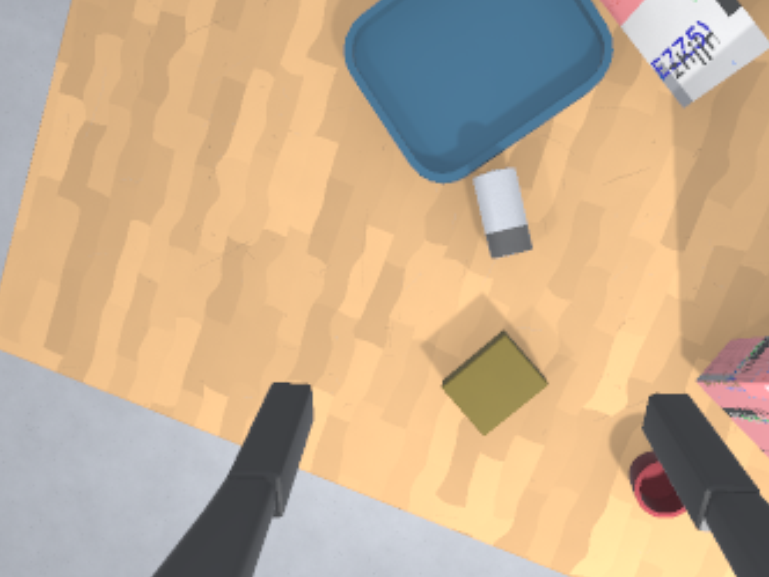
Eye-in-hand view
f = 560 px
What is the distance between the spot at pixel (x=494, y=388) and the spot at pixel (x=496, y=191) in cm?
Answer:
11.9 centimeters
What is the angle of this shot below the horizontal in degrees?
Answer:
79°
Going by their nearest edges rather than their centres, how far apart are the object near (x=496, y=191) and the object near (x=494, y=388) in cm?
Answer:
4.6 centimeters
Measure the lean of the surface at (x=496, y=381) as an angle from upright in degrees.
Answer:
90°
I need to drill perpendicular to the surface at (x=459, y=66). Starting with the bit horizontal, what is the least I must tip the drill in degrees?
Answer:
90°
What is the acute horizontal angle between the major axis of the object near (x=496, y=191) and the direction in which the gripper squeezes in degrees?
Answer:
75°
